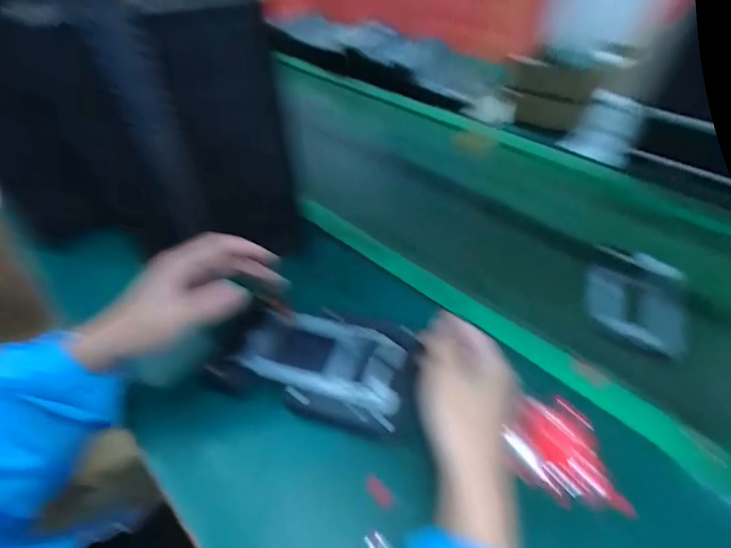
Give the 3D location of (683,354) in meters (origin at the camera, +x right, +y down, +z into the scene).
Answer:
(0.338, 0.086, 0.412)

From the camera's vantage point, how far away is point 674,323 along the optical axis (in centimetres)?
43.5

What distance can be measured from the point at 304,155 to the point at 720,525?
2.661ft

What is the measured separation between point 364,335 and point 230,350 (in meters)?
0.13

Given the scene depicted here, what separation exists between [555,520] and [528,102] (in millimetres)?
705

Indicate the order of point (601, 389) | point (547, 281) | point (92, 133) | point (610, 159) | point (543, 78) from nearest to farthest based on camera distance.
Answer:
point (601, 389)
point (92, 133)
point (547, 281)
point (610, 159)
point (543, 78)

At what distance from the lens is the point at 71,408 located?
0.30 metres

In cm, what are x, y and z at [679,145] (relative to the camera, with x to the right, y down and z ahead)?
(53.2, -21.8, 65.6)

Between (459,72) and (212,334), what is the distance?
83.0 cm

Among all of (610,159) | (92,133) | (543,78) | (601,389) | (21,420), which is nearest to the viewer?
(21,420)

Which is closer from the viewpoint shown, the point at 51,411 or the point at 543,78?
the point at 51,411

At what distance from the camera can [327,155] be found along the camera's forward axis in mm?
859

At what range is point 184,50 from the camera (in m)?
0.39

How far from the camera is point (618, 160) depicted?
69.7cm

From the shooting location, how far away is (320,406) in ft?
1.12

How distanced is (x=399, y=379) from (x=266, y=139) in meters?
0.49

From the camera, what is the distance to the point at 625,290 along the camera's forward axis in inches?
18.43

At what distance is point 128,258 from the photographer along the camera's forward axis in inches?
23.40

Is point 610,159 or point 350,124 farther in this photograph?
point 350,124

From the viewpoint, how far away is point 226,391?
36.8 centimetres

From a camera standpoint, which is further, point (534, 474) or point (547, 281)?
point (547, 281)

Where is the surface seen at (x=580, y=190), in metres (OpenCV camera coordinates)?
(0.339, -0.132, 0.611)

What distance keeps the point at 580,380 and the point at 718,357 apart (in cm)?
16.5
